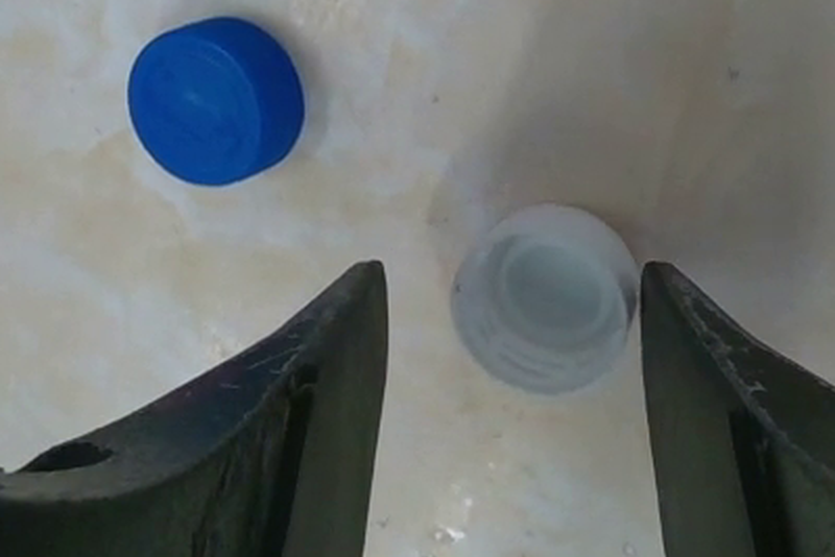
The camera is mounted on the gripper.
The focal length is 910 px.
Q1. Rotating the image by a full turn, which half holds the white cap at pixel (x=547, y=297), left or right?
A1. right

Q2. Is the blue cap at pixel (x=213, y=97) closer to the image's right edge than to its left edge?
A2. no

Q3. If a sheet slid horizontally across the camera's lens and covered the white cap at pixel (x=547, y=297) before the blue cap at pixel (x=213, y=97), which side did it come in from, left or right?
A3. right

